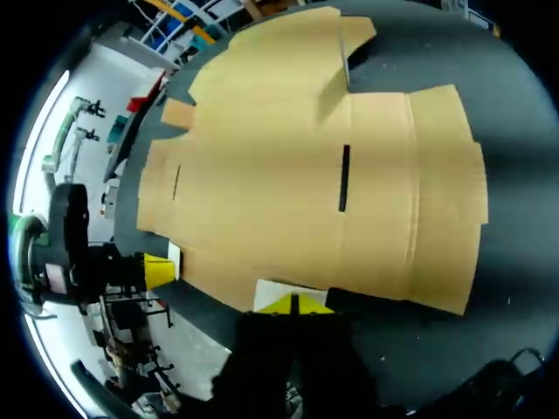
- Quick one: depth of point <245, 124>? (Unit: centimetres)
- The camera is 15.6 centimetres from point <245, 124>.
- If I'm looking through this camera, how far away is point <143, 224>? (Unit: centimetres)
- About 19.9 centimetres.
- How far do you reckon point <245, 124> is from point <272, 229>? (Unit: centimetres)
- They're about 11.0 centimetres apart.
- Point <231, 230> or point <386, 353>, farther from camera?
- Looks like point <231, 230>.
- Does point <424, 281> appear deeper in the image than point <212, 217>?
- nope
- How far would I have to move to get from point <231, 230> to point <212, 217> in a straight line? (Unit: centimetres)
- 2.8 centimetres or so.
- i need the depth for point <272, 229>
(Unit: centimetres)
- About 12.7 centimetres from the camera.
